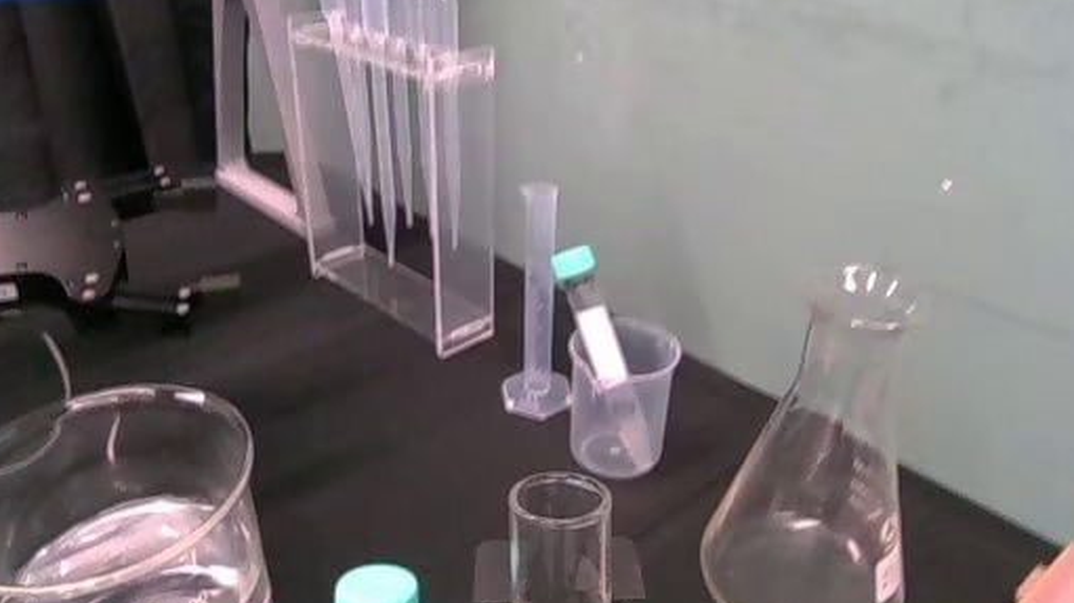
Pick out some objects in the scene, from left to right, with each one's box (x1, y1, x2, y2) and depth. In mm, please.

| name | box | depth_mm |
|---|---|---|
| clear test tube rack | [288, 13, 494, 359] | 534 |
| plastic pipette | [502, 183, 572, 420] | 492 |
| plastic pipette | [551, 246, 652, 466] | 419 |
| small plastic beaker | [570, 317, 681, 479] | 421 |

